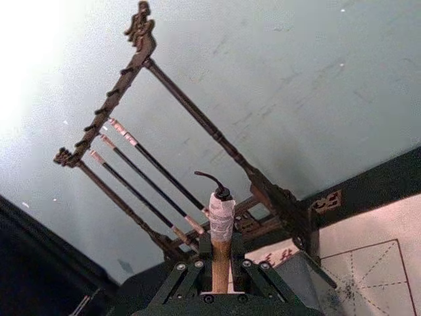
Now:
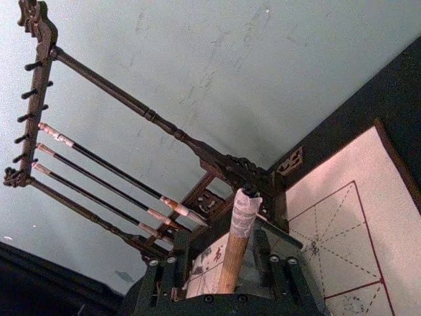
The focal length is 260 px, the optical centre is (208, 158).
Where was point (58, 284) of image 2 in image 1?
[61, 259]
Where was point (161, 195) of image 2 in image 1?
[203, 207]
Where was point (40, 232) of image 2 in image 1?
[58, 206]
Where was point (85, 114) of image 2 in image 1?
[140, 112]
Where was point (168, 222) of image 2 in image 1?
[201, 232]
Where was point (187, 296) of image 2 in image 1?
hidden
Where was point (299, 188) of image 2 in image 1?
[335, 230]
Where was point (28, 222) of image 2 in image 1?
[50, 195]
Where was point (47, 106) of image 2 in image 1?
[119, 102]
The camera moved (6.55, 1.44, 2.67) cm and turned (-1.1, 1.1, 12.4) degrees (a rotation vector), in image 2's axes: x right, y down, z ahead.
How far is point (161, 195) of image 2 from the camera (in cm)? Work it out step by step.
Same point in image 1: (203, 207)
Lens distortion: small
Corrected for the turn = (203, 207) rotated by (1.1, -1.1, -12.4) degrees = (208, 202)
Disparity in x = 208 - 161 = 47 px
Pixels from centre = 208 - 208 = 0 px
Depth = (focal length * move right - pixels from centre * move ahead) / disparity = (260 * 6.55 - 0 * 2.67) / 47 = (1703 - 0) / 47 = 1703 / 47 = 36.2 cm
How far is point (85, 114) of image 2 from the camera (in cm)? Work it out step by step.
Same point in image 1: (140, 112)
Lens distortion: small
Corrected for the turn = (140, 112) rotated by (1.1, -1.1, -12.4) degrees = (126, 123)
Disparity in x = 126 - 85 = 41 px
Pixels from centre = 126 - 208 = -82 px
Depth = (focal length * move right - pixels from centre * move ahead) / disparity = (260 * 6.55 - (-82) * 2.67) / 41 = (1703 - (-218.94)) / 41 = 1921.94 / 41 = 46.9 cm
